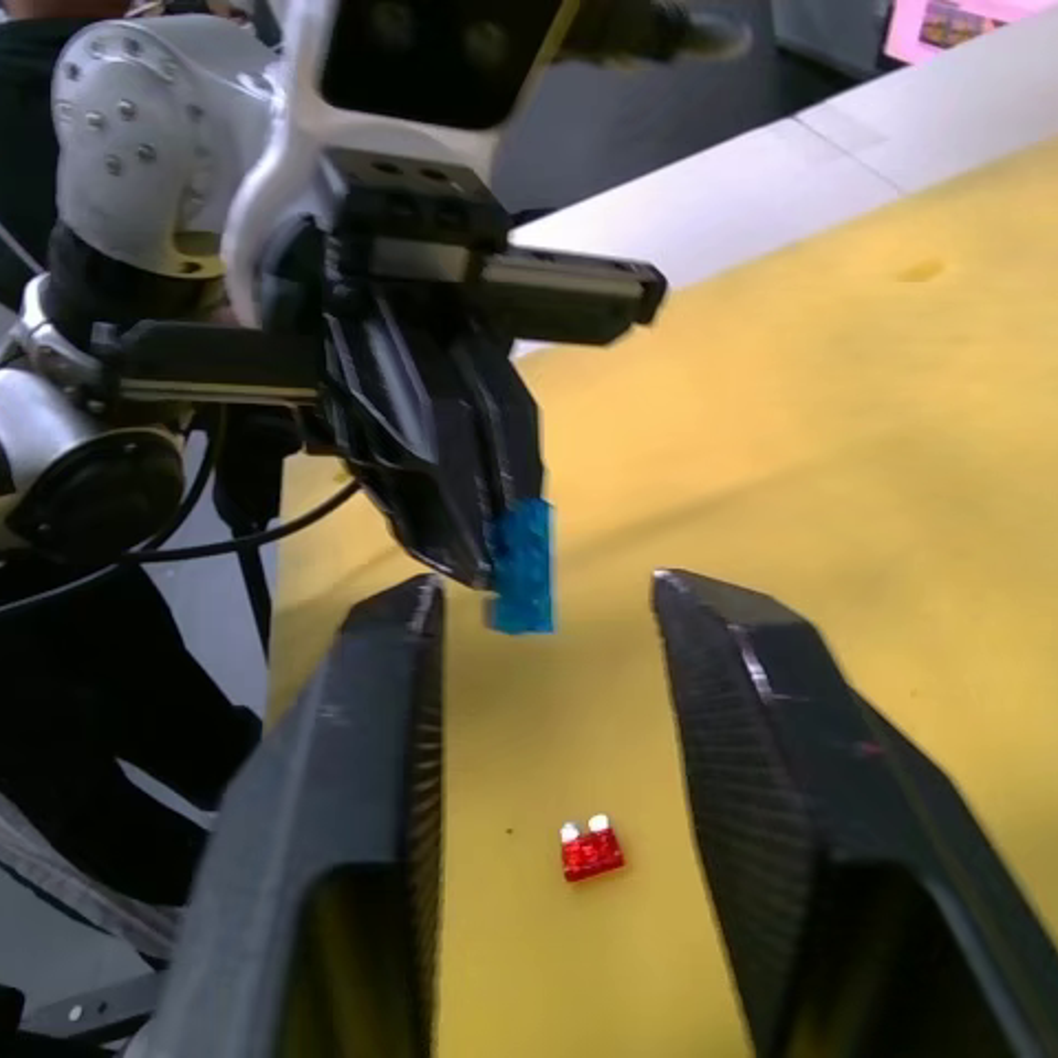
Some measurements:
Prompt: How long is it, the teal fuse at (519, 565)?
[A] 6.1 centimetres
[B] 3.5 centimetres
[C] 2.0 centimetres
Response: [C] 2.0 centimetres

